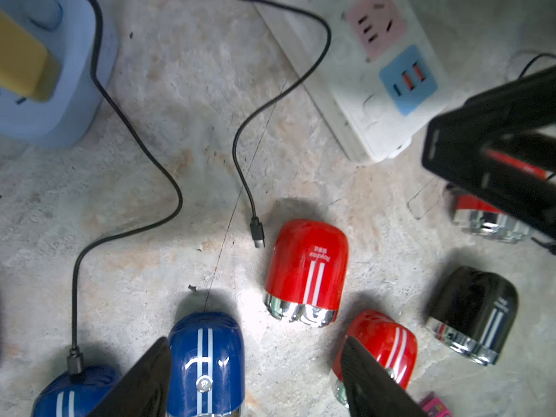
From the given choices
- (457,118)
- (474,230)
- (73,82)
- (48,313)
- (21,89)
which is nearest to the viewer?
(457,118)

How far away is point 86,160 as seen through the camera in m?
0.151

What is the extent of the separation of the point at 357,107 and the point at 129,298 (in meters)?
0.207

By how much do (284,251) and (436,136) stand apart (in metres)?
0.110

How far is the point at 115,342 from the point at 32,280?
72mm

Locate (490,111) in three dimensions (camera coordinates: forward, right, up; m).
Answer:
(0.070, 0.057, 0.024)

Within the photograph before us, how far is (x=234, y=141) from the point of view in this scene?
175 millimetres

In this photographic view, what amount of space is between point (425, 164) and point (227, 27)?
165 millimetres

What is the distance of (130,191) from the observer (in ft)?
0.523

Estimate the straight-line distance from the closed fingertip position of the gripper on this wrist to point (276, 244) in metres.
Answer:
0.085

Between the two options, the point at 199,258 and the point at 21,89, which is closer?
the point at 21,89

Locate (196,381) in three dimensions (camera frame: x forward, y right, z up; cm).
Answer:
(14.8, -5.5, -10.7)

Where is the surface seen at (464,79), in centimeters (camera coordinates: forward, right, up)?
(21.9, 15.8, 10.3)

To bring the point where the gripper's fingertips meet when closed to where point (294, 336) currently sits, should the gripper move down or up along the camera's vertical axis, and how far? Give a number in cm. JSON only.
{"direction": "down", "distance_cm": 4.8}

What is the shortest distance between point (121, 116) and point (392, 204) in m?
0.220

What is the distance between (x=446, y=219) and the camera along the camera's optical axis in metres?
0.222

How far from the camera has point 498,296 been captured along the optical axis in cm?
19.9

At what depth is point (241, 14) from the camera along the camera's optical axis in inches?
6.76

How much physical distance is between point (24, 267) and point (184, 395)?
13.9 cm

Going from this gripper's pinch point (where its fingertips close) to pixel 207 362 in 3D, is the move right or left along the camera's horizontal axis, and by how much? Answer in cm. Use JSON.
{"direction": "left", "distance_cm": 3.8}

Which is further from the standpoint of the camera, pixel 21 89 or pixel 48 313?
pixel 48 313

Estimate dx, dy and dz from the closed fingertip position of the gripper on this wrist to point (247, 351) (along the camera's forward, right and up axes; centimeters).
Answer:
(9.3, -1.6, -5.7)

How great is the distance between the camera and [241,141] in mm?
176

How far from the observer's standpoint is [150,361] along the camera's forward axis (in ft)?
0.235

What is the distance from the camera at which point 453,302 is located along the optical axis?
0.677 feet

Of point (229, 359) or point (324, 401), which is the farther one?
point (324, 401)

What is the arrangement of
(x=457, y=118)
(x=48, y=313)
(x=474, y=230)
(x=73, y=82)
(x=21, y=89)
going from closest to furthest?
(x=457, y=118) < (x=21, y=89) < (x=73, y=82) < (x=48, y=313) < (x=474, y=230)
